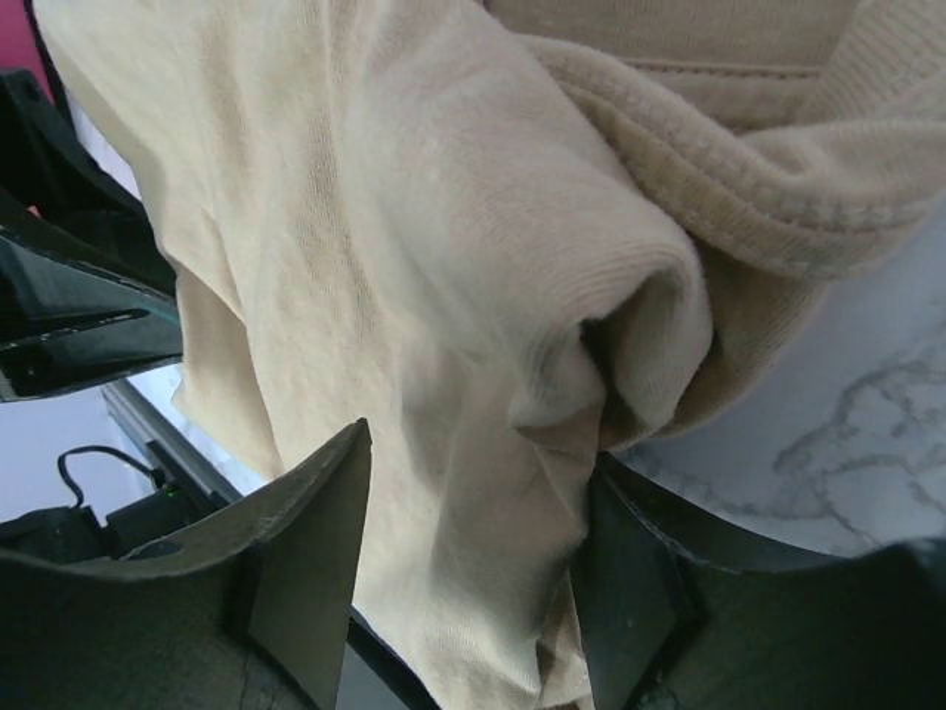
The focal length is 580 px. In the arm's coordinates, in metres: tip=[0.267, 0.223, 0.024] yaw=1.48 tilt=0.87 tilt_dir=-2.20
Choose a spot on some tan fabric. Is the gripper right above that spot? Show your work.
Tan fabric: at (526, 252)
Going straight down, the gripper lands at: (462, 437)
Error right in the image ≈ 0.042 m
Error up in the image ≈ 0.062 m
Image right, in the arm's axes = (cos(yaw), sin(yaw)) = (cos(1.48), sin(1.48)) = (0.091, 0.996)
Image up, in the arm's axes = (-sin(yaw), cos(yaw)) = (-0.996, 0.091)
Move = error right × image right + error up × image up = 0.042 × (0.091, 0.996) + 0.062 × (-0.996, 0.091) = (-0.058, 0.047) m
Goal = tip + move = (0.267, 0.223) + (-0.058, 0.047) = (0.209, 0.270) m
Distance to move = √((-0.058)² + 0.047²) = 0.075 m
Lined up (within 0.02 m)? 0.075 ≥ 0.02, so no
